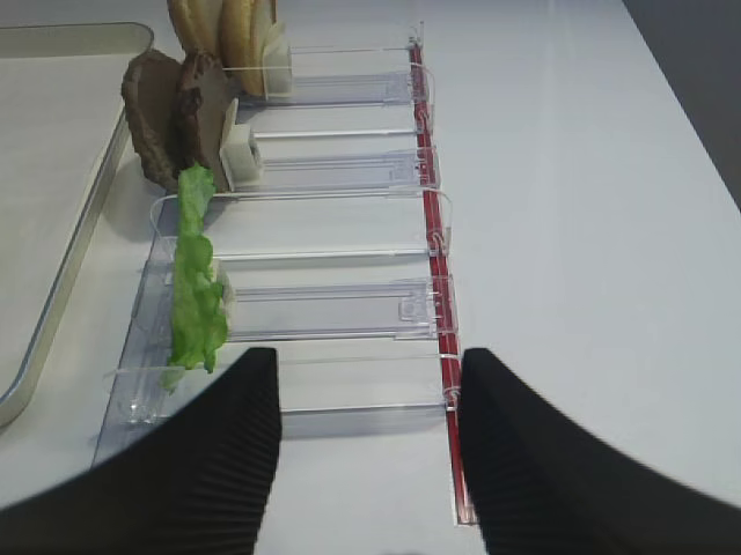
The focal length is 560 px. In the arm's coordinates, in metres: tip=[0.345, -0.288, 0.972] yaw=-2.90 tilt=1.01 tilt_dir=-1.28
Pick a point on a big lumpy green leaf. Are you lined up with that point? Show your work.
Big lumpy green leaf: pixel (196, 285)
Spot straight below the gripper: (397, 538)
Error right in the image ≈ -0.080 m
Error up in the image ≈ 0.081 m
Image right, in the arm's axes = (cos(yaw), sin(yaw)) = (cos(-2.90), sin(-2.90)) = (-0.971, -0.239)
Image up, in the arm's axes = (-sin(yaw), cos(yaw)) = (0.239, -0.971)
Move = error right * image right + error up * image up = -0.080 * (-0.971, -0.239) + 0.081 * (0.239, -0.971) = (0.097, -0.060) m
New position = tip + move = (0.345, -0.288) + (0.097, -0.060) = (0.442, -0.348) m
Length of the move = sqrt(0.097^2 + (-0.060)^2) = 0.114 m
Lined up (within 0.02 m)? 0.114 >= 0.02, so no
